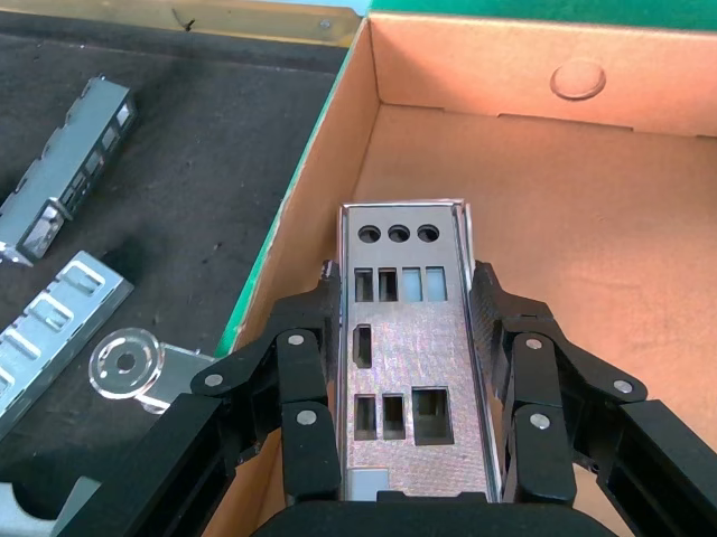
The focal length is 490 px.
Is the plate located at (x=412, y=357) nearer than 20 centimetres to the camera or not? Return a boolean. true
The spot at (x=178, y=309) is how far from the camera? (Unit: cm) 26.8 centimetres, roughly.
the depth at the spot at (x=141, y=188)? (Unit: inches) Somewhere near 12.2 inches.
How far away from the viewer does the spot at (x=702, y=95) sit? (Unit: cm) The camera is 23.5 centimetres from the spot at (x=702, y=95).
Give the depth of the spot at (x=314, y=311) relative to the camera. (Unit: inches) It's 5.5 inches away.
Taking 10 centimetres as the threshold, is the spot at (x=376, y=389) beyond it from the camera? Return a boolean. true
